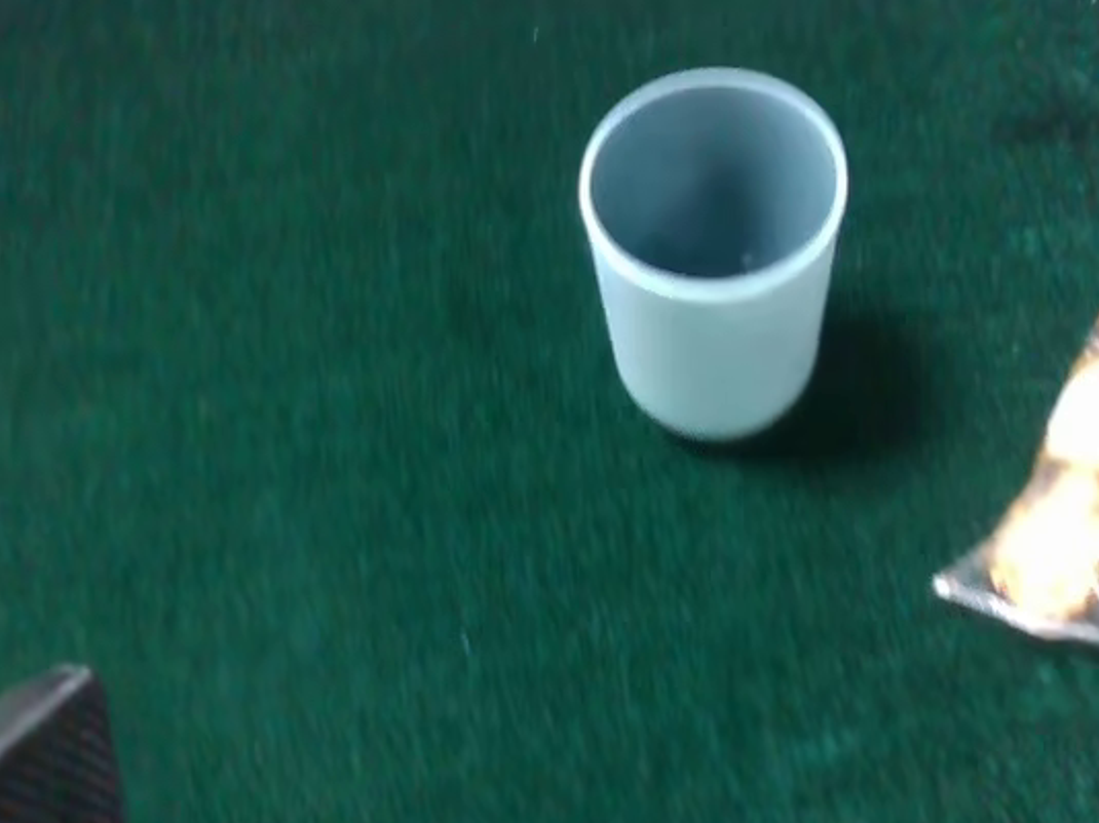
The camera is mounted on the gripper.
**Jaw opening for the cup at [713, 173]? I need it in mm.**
That'd be about 64 millimetres.

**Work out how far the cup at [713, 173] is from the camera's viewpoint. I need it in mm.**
I'd estimate 381 millimetres.

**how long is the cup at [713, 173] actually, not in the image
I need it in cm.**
Looks like 11.6 centimetres.

